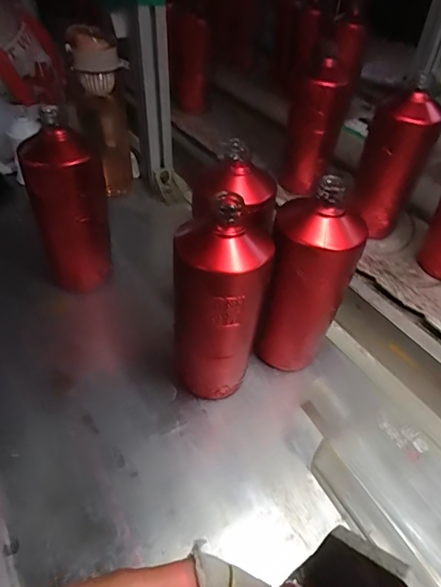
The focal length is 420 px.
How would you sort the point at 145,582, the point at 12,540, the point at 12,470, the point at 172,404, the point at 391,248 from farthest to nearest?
the point at 391,248 > the point at 172,404 > the point at 12,470 > the point at 12,540 > the point at 145,582

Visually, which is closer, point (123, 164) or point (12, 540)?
point (12, 540)

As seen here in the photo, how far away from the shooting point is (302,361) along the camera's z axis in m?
0.470

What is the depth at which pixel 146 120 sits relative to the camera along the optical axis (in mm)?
682

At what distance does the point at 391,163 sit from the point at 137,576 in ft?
1.744

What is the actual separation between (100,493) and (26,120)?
59.2 cm

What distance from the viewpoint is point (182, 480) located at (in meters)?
0.378

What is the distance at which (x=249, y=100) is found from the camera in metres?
1.221

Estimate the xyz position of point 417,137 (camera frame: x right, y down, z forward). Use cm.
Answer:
(25.0, -19.8, 52.7)

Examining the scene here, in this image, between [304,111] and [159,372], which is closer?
[159,372]

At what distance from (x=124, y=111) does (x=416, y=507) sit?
0.714 metres

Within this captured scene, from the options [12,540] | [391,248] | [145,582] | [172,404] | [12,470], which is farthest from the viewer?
[391,248]

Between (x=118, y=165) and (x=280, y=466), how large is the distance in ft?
1.962

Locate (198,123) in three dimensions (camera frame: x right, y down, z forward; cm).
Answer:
(-5.9, -46.0, 112.7)

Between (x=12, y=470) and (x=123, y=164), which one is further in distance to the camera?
(x=123, y=164)

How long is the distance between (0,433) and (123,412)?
11.5 centimetres

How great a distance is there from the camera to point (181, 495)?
0.367m

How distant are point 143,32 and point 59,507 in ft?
2.052

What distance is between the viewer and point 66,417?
40.9 cm

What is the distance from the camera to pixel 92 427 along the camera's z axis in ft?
1.320

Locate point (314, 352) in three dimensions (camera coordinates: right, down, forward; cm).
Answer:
(10.6, 6.6, 46.6)

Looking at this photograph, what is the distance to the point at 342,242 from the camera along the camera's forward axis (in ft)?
1.163

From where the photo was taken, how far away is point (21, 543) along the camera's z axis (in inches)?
12.89
